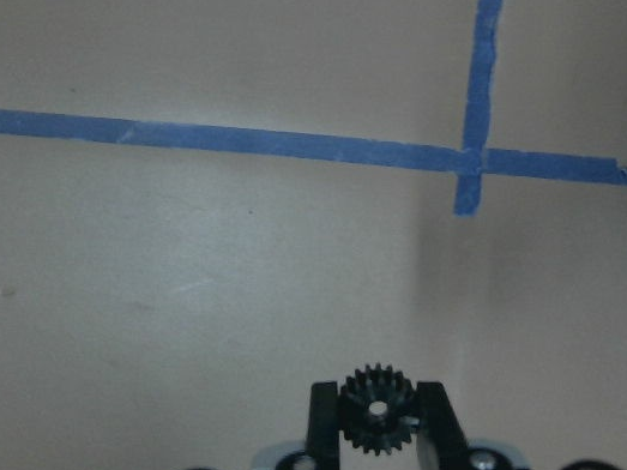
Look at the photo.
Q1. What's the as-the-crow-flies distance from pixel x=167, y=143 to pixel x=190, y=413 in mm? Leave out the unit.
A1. 116

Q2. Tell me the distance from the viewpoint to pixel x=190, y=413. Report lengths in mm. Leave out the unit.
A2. 247

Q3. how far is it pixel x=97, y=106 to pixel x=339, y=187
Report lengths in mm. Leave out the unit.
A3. 105

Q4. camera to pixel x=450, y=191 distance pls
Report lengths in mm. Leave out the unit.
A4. 219

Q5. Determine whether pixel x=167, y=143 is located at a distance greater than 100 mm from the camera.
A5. yes

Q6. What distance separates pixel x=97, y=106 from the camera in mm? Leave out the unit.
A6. 232

